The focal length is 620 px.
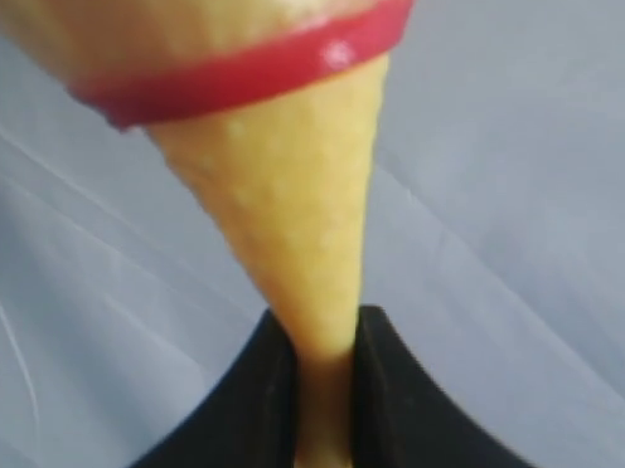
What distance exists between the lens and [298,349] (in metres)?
0.103

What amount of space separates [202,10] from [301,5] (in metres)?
0.011

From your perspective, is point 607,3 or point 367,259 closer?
point 607,3

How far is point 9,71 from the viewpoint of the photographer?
0.520 m

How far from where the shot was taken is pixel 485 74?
422 mm

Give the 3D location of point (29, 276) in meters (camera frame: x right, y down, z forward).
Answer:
(-0.266, 0.039, 0.599)

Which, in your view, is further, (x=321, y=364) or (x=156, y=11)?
(x=321, y=364)

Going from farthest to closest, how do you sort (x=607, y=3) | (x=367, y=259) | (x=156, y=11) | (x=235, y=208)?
(x=367, y=259) > (x=607, y=3) > (x=235, y=208) > (x=156, y=11)

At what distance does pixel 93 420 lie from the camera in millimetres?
647

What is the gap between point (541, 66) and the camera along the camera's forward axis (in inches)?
16.21

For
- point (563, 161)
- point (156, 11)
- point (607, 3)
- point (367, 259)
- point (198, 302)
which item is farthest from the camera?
point (198, 302)

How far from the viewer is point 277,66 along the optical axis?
0.069m

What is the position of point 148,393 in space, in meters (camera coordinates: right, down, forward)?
(-0.157, 0.152, 0.614)

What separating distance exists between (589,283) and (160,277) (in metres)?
0.352

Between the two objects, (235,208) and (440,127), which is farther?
(440,127)

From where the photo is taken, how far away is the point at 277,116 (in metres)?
0.074

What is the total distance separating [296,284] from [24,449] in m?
0.706

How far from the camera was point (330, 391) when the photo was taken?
10.6 centimetres

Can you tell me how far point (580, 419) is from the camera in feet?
1.650

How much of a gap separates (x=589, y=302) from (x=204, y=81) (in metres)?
0.454

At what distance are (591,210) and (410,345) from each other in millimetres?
178

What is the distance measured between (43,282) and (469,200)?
0.400m

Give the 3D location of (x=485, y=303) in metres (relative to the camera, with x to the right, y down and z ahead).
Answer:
(0.134, 0.054, 0.485)
